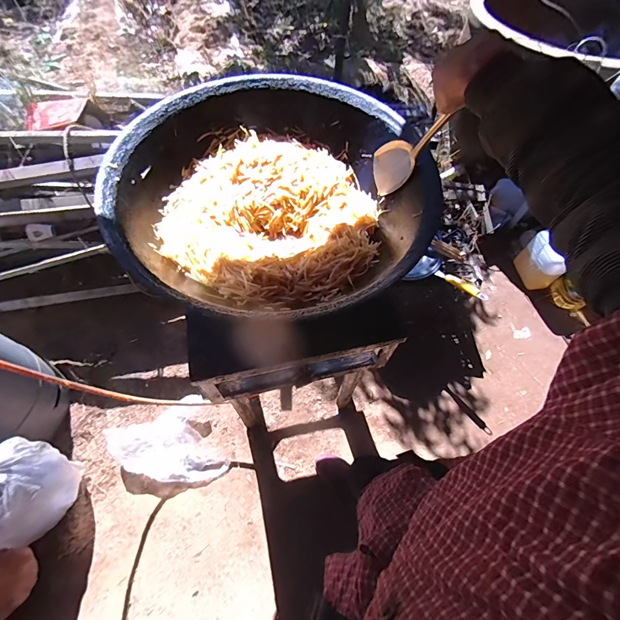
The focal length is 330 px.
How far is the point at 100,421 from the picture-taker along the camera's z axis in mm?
1352

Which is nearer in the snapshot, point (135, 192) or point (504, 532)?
point (504, 532)

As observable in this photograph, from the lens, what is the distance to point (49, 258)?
1484 mm

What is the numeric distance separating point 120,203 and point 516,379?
5.520ft

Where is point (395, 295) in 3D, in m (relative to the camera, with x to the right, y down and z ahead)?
(0.412, -0.070, 1.586)

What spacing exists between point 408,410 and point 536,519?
1.318m

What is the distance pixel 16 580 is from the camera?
1021 millimetres

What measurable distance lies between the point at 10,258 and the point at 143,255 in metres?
1.412

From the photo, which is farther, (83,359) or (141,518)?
(83,359)

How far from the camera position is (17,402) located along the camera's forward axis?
112.7cm

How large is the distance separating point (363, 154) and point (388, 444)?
3.638ft

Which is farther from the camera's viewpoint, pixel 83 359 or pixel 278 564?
pixel 83 359

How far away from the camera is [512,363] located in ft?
5.213

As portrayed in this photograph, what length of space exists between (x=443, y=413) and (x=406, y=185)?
1098 millimetres

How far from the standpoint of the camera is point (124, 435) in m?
1.236

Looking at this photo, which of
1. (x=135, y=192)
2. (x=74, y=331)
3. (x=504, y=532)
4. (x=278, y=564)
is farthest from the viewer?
(x=74, y=331)

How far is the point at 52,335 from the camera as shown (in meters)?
1.487

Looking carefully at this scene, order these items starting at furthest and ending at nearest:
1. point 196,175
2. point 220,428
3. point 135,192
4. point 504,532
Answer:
point 220,428, point 196,175, point 135,192, point 504,532

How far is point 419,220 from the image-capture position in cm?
61.5

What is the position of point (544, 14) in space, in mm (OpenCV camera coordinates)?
(1038, -1312, 1462)

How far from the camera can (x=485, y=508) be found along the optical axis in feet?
0.735

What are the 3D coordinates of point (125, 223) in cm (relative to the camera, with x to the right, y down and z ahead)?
(-32.4, -15.2, 58.0)

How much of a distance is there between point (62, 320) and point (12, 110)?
887 millimetres
